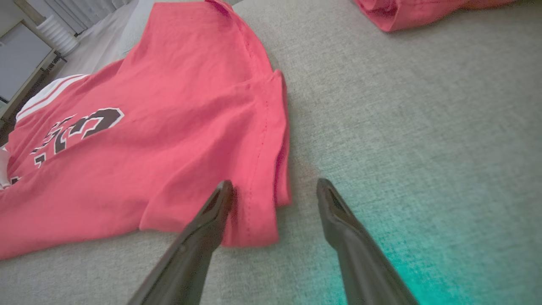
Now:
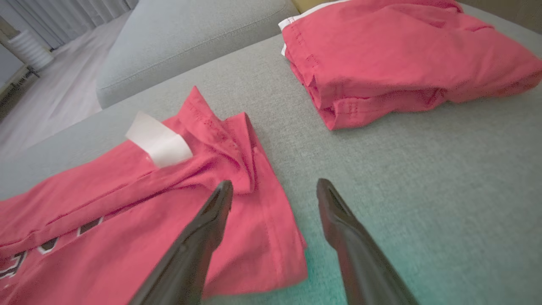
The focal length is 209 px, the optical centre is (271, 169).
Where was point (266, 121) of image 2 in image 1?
[305, 36]
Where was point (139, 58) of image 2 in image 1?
hidden
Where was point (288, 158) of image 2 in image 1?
[335, 66]
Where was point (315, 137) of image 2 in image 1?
[368, 42]
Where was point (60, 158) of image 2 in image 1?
hidden
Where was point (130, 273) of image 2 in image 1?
[156, 188]
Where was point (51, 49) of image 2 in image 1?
[75, 34]
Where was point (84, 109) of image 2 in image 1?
hidden
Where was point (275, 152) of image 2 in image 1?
[319, 63]
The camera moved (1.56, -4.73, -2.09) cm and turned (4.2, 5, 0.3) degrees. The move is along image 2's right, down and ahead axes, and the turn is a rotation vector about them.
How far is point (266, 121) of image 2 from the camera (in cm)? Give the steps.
Match in image 1: (305, 36)
Lens distortion: small
Without the rotation = (305, 36) rotated by (-4.2, -5, -0.3) degrees = (285, 58)
Parallax in y = 58 - 121 = -63 px
Pixels from centre = 58 - 169 = -111 px
Depth = (focal length × move down - pixels from centre × move ahead) / parallax = (209 × (-4.73) - (-111) × (-2.09)) / (-63) = (-988.57 - 231.99) / (-63) = -1220.56 / (-63) = 19.4 cm
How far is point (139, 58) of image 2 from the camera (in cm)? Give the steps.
Match in image 1: hidden, so can't triangulate
Depth ≈ 48.2 cm
